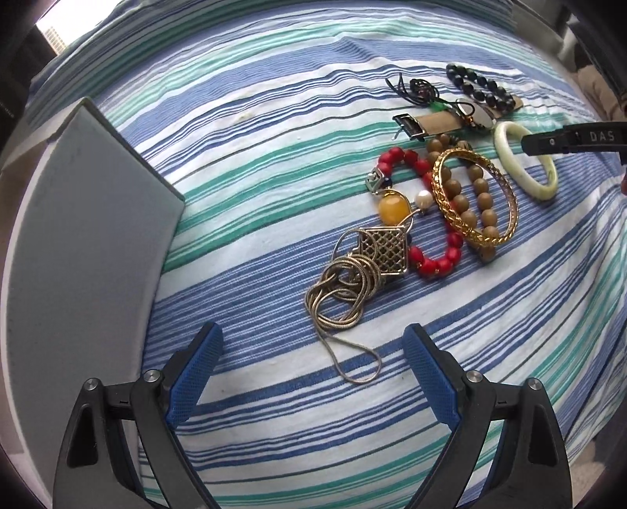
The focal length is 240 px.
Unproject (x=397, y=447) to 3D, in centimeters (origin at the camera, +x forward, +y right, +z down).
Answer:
(9.8, 4.8, 10.4)

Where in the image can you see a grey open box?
(86, 243)

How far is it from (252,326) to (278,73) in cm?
20.6

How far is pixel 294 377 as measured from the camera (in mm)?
112

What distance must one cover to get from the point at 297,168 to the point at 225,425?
157 mm

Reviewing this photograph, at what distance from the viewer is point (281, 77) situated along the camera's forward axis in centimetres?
16.4

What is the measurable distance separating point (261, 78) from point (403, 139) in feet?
0.44

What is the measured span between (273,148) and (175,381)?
0.458 feet

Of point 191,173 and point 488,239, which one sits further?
point 191,173

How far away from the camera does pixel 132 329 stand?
0.352 feet

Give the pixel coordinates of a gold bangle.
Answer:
(475,234)

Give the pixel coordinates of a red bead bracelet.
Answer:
(431, 266)

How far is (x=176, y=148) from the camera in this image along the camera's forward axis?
153 mm

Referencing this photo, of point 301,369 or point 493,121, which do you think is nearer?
point 301,369

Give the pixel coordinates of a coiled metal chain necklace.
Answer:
(345, 289)

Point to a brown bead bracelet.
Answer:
[458, 199]

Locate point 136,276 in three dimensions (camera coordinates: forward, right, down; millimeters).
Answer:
(108, -95, 9)

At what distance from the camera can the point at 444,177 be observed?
12.3 cm

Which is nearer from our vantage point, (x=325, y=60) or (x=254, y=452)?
(x=254, y=452)

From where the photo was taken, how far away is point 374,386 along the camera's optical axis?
0.11 meters

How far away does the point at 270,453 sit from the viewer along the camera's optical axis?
101mm

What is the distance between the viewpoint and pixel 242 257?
12.8cm
